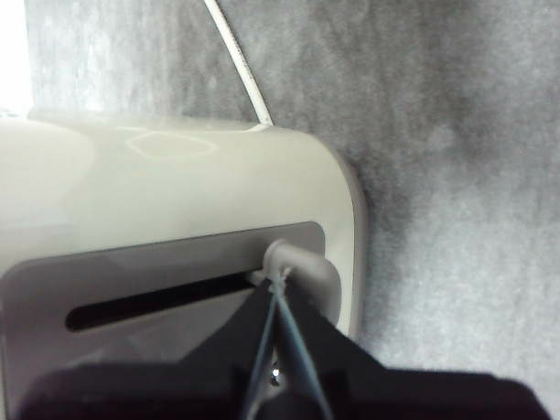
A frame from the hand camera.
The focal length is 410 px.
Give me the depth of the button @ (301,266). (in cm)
13.9 cm
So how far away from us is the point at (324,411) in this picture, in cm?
7.2 cm
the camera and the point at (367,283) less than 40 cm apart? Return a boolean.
True
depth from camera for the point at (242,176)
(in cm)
14.9 cm
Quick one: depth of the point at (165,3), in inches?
13.0 in
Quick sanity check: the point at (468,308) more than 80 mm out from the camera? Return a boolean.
True
